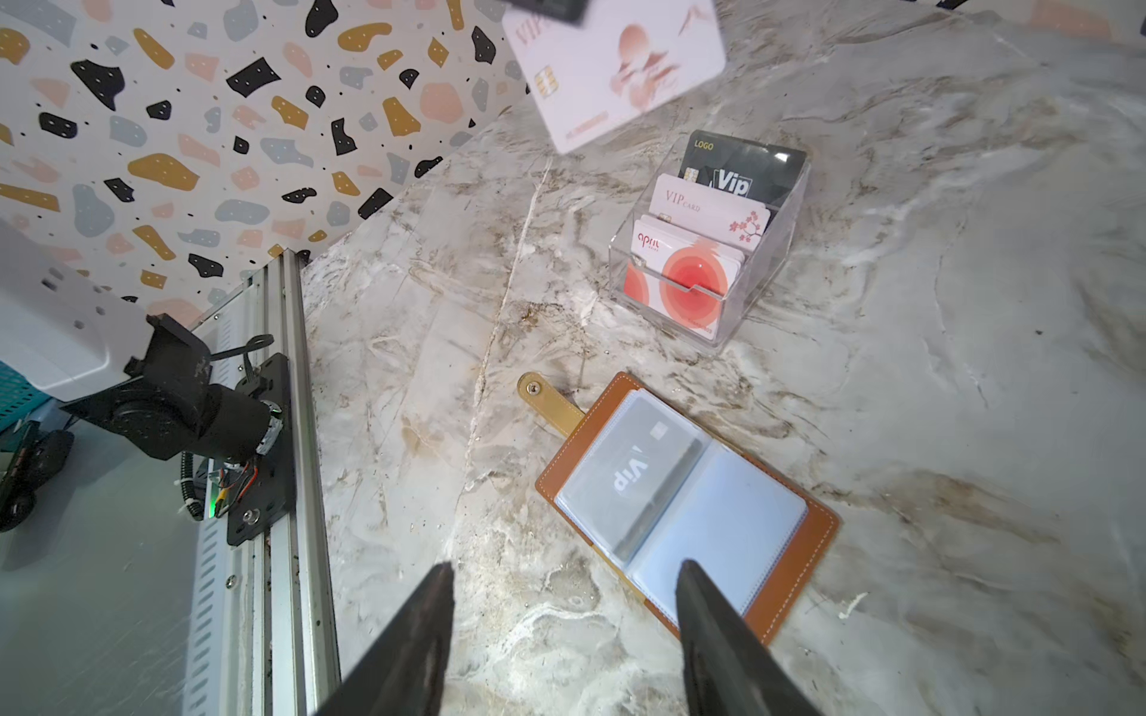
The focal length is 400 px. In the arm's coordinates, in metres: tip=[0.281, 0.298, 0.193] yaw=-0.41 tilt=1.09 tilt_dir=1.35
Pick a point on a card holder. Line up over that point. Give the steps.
Card holder: pixel (761, 602)
Spot straight below the gripper: (662, 614)
Offset right in the image ≈ 0.053 m
Offset up in the image ≈ 0.003 m
Image right, in the arm's axes = (cos(yaw), sin(yaw)) = (cos(-0.41), sin(-0.41)) = (0.917, -0.399)
Image up, in the arm's axes = (-sin(yaw), cos(yaw)) = (0.399, 0.917)
Move = offset right × image right + offset up × image up = 0.053 × (0.917, -0.399) + 0.003 × (0.399, 0.917) = (0.050, -0.018) m
Target = tip + move = (0.281, 0.298) + (0.050, -0.018) = (0.331, 0.280) m
Distance to move = √(0.050² + (-0.018)²) = 0.053 m
Lined up before moving (within 0.02 m)? 0.053 ≥ 0.02, so no
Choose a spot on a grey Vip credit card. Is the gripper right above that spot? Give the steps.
Grey Vip credit card: pixel (754, 170)
Spot straight below the gripper: (662, 614)
Offset right in the image ≈ 0.106 m
Offset up in the image ≈ 0.239 m
Image right, in the arm's axes = (cos(yaw), sin(yaw)) = (cos(-0.41), sin(-0.41)) = (0.917, -0.399)
Image up, in the arm's axes = (-sin(yaw), cos(yaw)) = (0.399, 0.917)
Move = offset right × image right + offset up × image up = 0.106 × (0.917, -0.399) + 0.239 × (0.399, 0.917) = (0.193, 0.177) m
Target = tip + move = (0.281, 0.298) + (0.193, 0.177) = (0.474, 0.475) m
Distance to move = √(0.193² + 0.177²) = 0.262 m
Lined up (within 0.02 m)? 0.262 ≥ 0.02, so no
